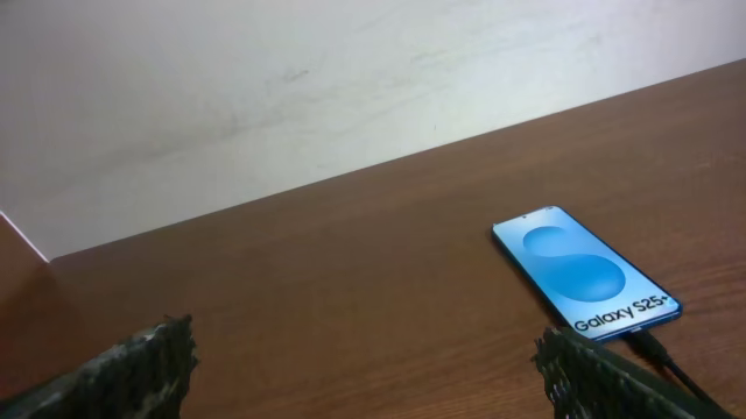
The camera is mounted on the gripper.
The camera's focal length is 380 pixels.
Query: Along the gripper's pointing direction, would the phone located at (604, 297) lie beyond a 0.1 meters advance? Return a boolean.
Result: True
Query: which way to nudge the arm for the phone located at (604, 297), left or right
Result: Right.
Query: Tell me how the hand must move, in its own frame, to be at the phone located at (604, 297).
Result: Right 0.174 meters, down 0.110 meters and forward 0.154 meters.
